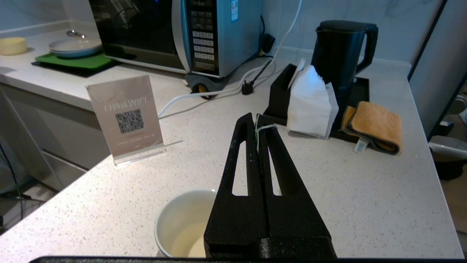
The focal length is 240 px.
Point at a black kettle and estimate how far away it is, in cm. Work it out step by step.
Location: (341, 34)
Opposite edges: (337, 96), (348, 21)
Span in pixels = √((348 − 337)² + (96 − 21)²) = 76 px
Real span ≈ 19.5 cm
Depth = focal length × real span / span in pixels = 240 × 19.5 / 76 = 61.6 cm
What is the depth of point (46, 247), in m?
0.32
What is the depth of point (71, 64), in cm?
81.0
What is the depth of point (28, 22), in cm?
117.3
